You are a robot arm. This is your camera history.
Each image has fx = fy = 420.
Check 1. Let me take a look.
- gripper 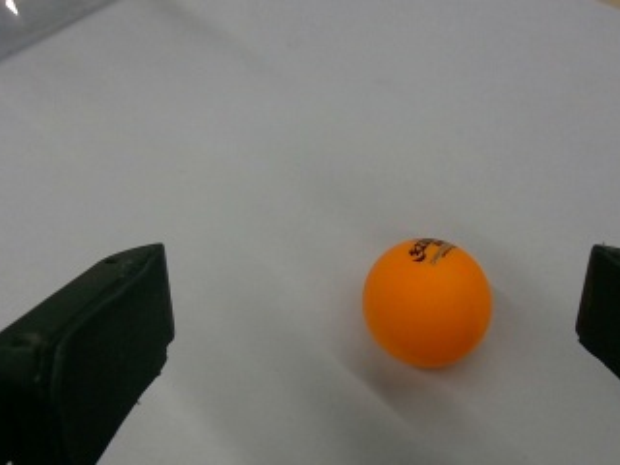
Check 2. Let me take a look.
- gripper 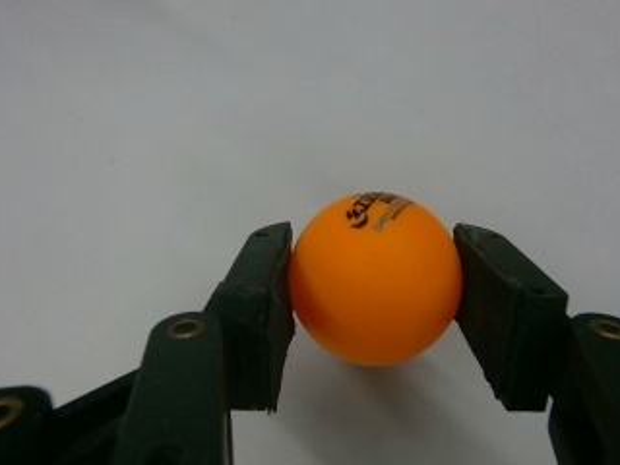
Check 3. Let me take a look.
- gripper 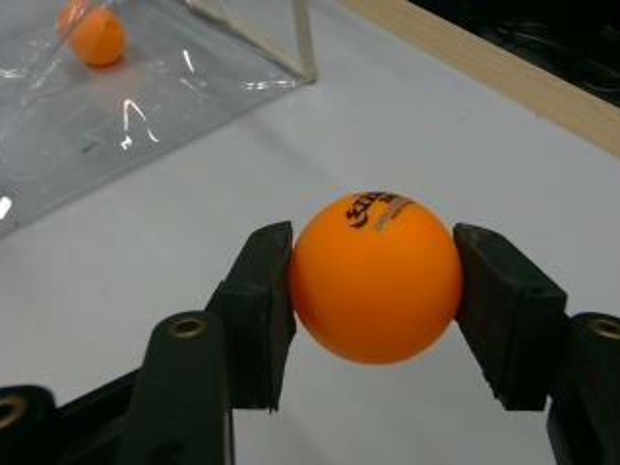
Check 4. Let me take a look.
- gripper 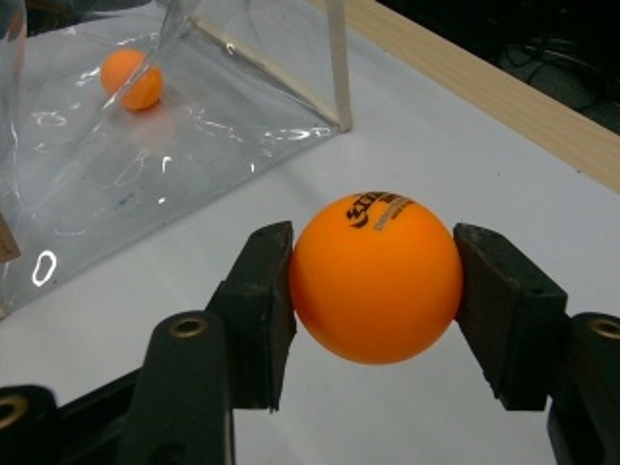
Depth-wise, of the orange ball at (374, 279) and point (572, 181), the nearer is the orange ball at (374, 279).
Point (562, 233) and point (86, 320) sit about 27.8 cm from each other.
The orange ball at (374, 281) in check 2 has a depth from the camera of 7.5 cm.
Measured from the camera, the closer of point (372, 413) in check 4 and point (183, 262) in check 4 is point (372, 413) in check 4.
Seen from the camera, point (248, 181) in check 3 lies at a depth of 25.7 cm.
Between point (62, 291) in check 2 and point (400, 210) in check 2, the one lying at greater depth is point (62, 291) in check 2.
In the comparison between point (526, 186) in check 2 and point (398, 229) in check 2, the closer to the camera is point (398, 229) in check 2.
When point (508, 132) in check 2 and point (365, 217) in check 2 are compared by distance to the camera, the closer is point (365, 217) in check 2.
